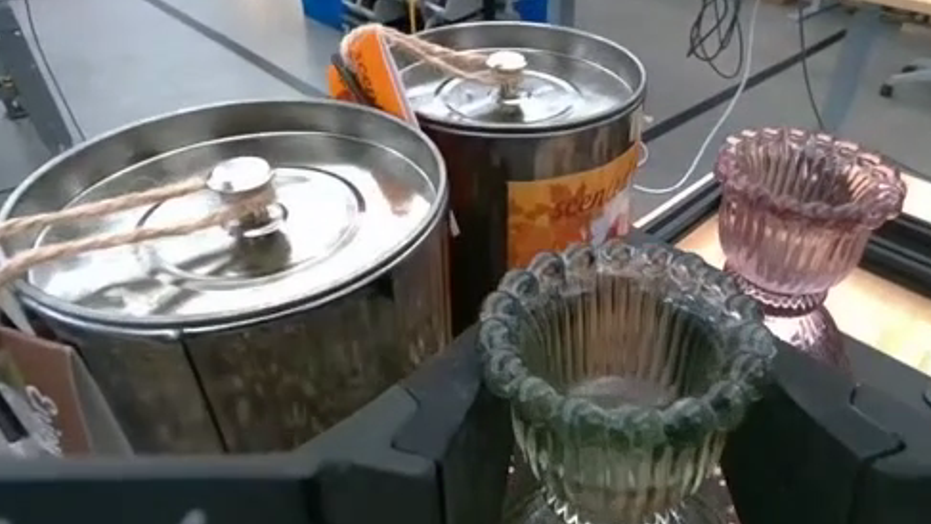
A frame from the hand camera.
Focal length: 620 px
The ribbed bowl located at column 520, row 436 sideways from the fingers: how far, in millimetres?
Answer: 15 millimetres to the left
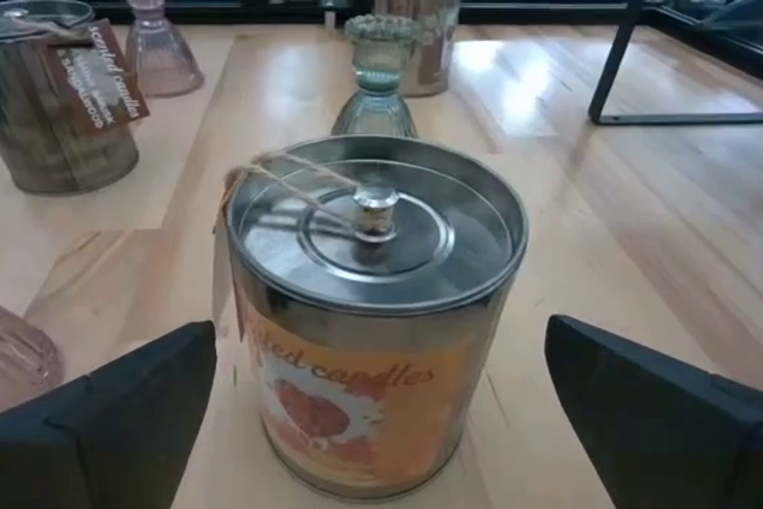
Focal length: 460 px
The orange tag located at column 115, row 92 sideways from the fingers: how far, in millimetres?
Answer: 133 millimetres to the left
